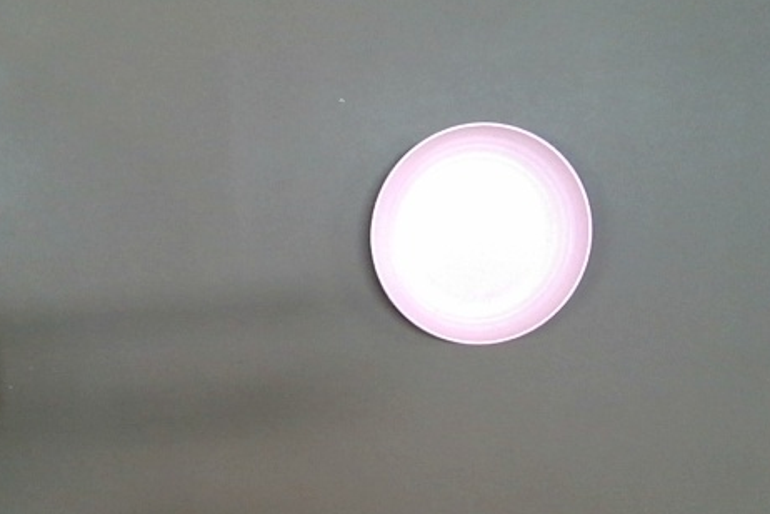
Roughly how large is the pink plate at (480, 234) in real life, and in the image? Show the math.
Real size ≈ 19.9 cm
Edge pixels: (481, 122), (481, 344)
Size in the image = 344 − 122 = 222 px
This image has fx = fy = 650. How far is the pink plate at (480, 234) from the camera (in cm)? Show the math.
Depth = focal length × real size / size in the image = 650 × 19.9 / 222 = 58.3 cm
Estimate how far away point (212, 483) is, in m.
0.65
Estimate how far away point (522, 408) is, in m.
0.62
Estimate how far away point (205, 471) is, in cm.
64.5
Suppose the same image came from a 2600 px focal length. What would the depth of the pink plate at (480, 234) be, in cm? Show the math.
Depth = focal length × real size / size in the image = 2600 × 19.9 / 222 = 233.1 cm
